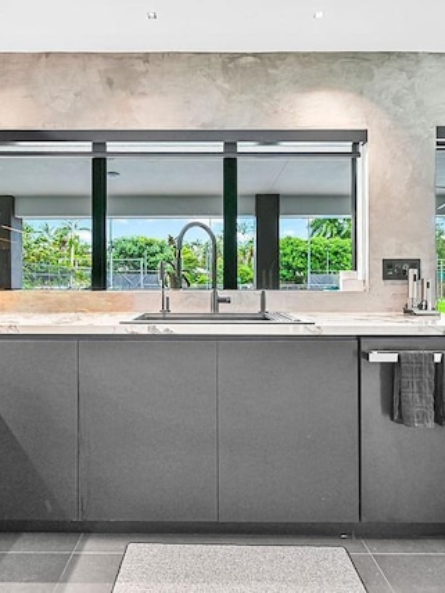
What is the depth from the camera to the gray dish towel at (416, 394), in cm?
231.2
